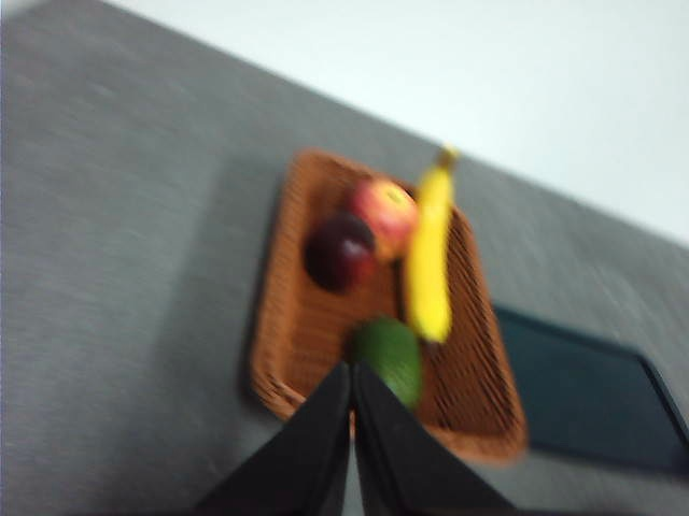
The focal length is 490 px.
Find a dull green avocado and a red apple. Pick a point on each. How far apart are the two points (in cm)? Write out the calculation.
Dull green avocado: pixel (389, 357), depth ≈ 33.3 cm
Red apple: pixel (382, 213), depth ≈ 43.5 cm
Gap across the image ≈ 10.8 cm
Depth gap = 43.5 - 33.3 = 10.2 cm
Total distance = √(gap across the image² + depth gap²) = √(10.8² + 10.2²) = 14.9 cm
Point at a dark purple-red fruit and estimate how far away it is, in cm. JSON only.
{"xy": [339, 251], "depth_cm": 39.5}
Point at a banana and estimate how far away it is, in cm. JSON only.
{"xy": [427, 258], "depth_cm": 45.4}
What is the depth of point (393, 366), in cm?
32.8
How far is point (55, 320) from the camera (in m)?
0.317
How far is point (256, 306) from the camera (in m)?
0.395
